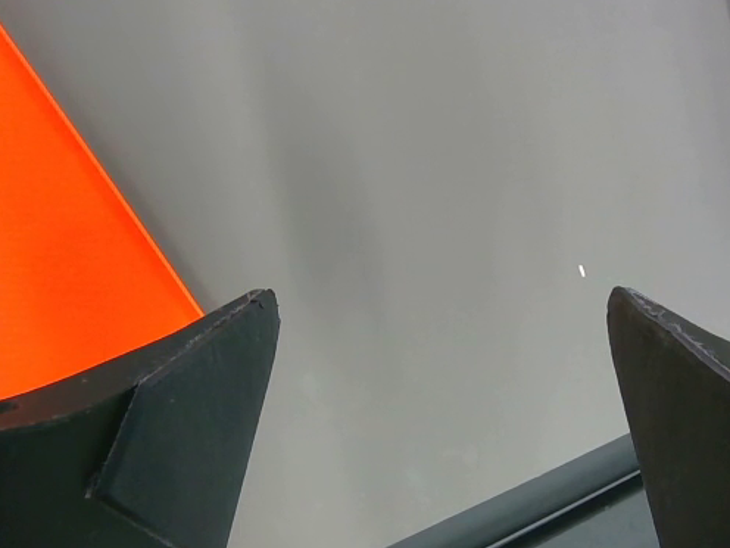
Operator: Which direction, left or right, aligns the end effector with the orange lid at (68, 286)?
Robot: I'd say left.
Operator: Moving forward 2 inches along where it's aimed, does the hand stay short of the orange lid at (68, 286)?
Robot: Yes
